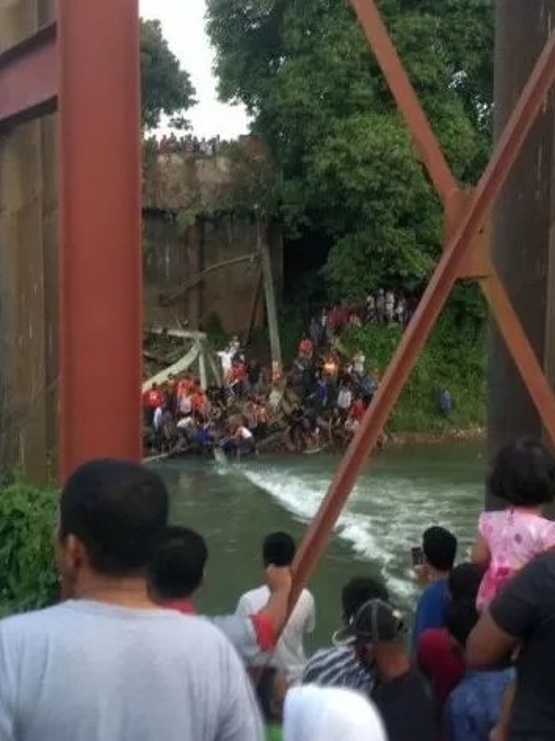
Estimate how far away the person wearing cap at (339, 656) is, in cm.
336.1
